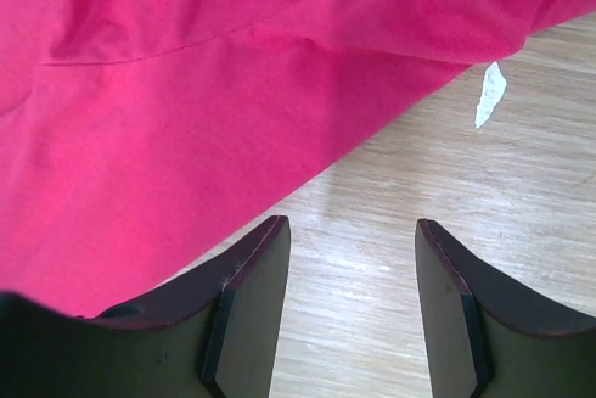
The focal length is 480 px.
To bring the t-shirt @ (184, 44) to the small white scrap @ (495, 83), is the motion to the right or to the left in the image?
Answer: Right.
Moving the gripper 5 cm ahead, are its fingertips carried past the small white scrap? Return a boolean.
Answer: False
